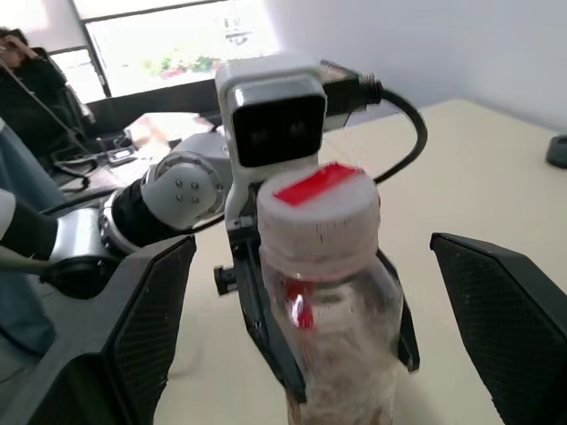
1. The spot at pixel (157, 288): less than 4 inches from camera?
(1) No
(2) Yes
2
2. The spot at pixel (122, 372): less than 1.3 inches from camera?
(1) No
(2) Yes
1
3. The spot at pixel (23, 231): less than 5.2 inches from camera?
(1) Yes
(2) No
2
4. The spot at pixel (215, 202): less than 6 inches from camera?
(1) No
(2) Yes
1
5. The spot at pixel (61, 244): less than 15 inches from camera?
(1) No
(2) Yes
2
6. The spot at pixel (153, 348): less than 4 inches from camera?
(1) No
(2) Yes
2
